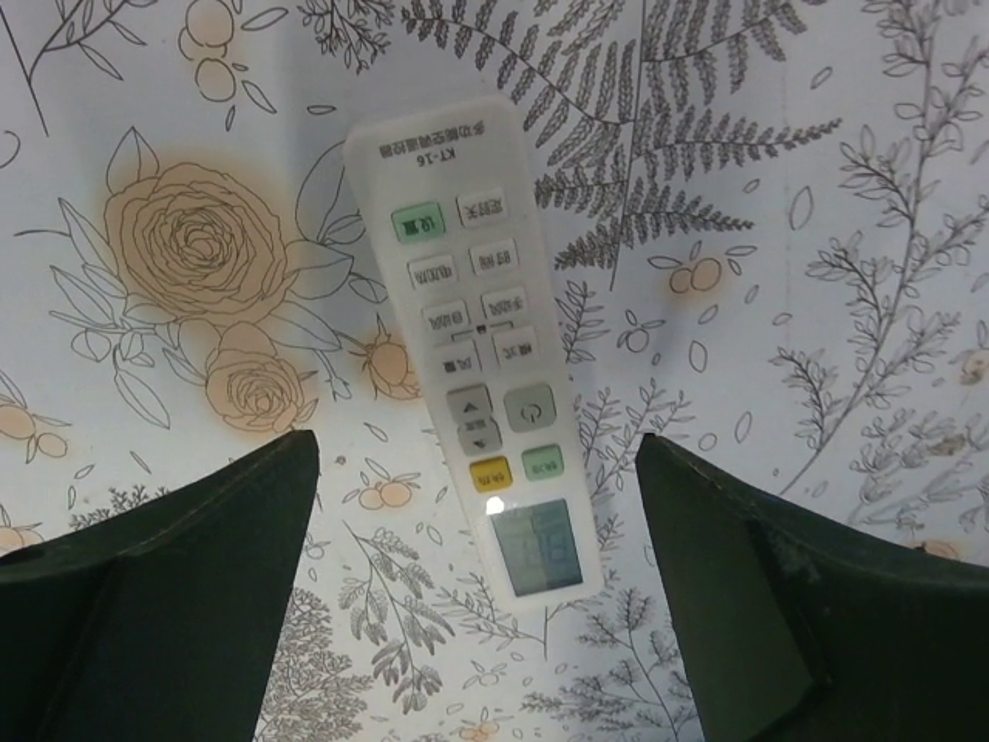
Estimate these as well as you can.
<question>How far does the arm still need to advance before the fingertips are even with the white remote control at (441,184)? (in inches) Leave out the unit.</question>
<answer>1.0</answer>
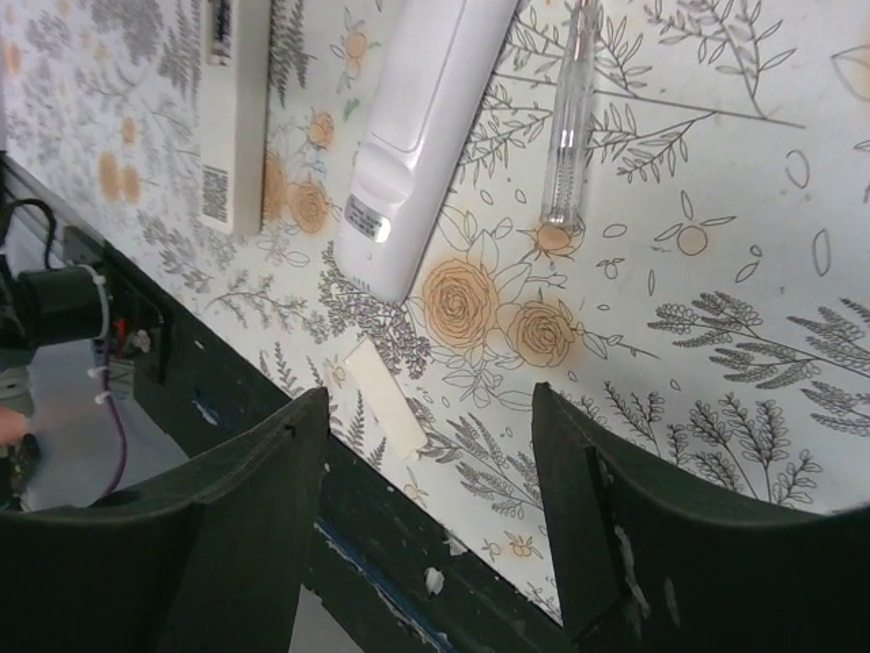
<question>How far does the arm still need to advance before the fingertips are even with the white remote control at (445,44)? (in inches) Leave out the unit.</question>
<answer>4.8</answer>
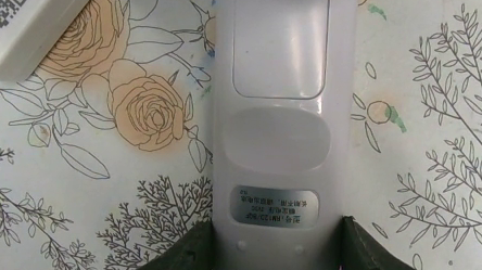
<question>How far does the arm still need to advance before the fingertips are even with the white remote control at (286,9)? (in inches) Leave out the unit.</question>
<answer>1.3</answer>
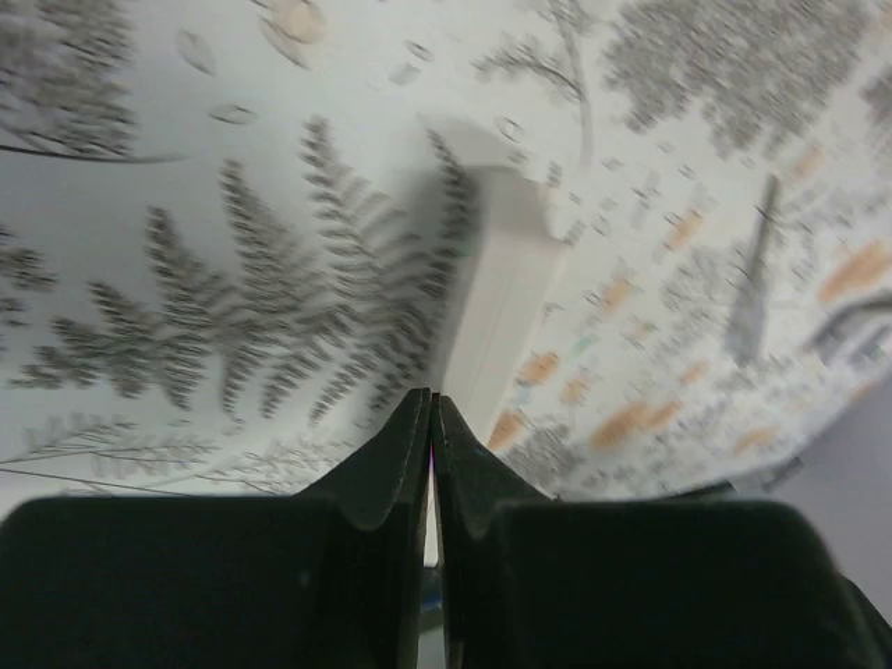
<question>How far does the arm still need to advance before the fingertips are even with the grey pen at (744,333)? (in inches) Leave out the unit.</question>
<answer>4.8</answer>
